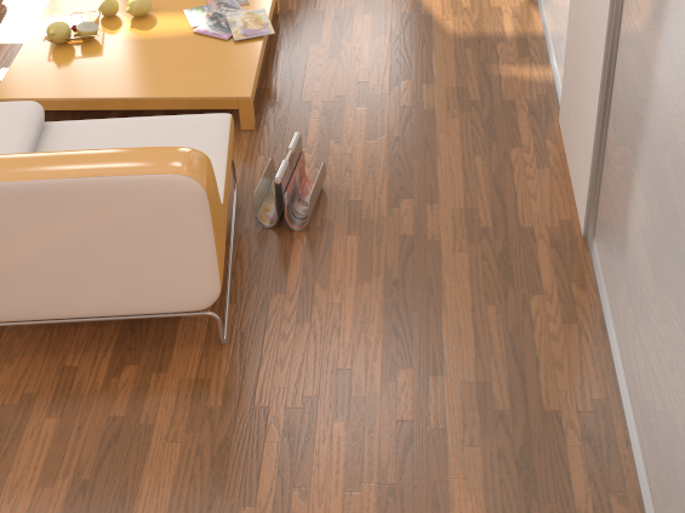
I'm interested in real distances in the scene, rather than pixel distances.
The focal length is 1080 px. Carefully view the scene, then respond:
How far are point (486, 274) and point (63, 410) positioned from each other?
4.39ft

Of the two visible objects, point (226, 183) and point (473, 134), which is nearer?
point (226, 183)

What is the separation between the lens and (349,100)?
4.24 meters

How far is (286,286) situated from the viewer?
3402mm

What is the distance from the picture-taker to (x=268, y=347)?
126 inches

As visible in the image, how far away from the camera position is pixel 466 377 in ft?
10.1

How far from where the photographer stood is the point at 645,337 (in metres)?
2.69

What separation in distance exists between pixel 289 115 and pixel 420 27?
881 millimetres

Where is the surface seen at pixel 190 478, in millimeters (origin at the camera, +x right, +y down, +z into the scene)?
(-394, 574, 2846)

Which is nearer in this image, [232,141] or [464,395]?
[464,395]

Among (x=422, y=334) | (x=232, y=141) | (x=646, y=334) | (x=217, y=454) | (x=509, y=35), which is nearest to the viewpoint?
(x=646, y=334)

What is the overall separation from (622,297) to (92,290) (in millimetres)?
1466

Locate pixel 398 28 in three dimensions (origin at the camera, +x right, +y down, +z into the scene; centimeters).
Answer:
(25, -100, 468)

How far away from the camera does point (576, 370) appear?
121 inches

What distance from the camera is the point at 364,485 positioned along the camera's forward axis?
2.81m

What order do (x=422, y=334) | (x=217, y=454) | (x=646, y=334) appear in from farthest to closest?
(x=422, y=334) > (x=217, y=454) > (x=646, y=334)

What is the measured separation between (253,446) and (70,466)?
48 cm

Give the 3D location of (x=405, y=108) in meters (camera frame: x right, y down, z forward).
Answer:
(0.25, -0.58, 4.18)

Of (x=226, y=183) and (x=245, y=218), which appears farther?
(x=245, y=218)

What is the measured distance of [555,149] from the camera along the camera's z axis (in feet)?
12.9

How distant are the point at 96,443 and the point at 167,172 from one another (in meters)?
0.77

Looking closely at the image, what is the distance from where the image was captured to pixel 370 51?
4.53 m

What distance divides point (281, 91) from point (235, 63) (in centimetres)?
23
